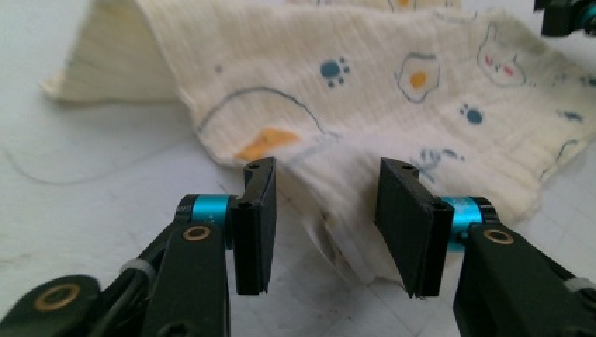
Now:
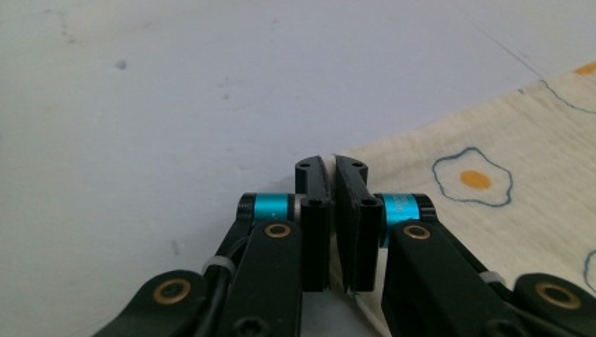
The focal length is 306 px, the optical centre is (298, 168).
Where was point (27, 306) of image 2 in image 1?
out of view
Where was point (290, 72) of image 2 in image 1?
[43, 55]
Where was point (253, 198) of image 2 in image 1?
on the gripper
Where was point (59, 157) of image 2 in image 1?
out of view
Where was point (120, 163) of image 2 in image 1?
out of view
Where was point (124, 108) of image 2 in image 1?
out of view
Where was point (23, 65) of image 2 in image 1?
out of view
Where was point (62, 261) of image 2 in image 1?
out of view
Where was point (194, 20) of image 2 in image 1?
out of view
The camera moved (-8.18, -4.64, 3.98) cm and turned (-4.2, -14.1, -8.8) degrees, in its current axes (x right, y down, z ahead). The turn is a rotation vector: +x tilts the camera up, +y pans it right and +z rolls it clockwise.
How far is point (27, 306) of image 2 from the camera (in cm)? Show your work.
Match in image 1: out of view, so can't triangulate
Depth by eye: about 9.5 cm
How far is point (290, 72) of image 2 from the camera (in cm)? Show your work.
Match in image 1: (43, 55)
Lens distortion: small
Without the rotation = (43, 55) rotated by (4.2, 14.1, 8.8) degrees = (163, 19)
Shift in x = 163 - 290 = -127 px
Pixels from centre = 163 - 298 = -135 px
Depth = (focal length * move right - pixels from centre * move ahead) / shift = (306 * (-8.18) - (-135) * 3.98) / (-127) = (-2503.08 - (-537.3)) / (-127) = -1965.78 / (-127) = 15.5 cm
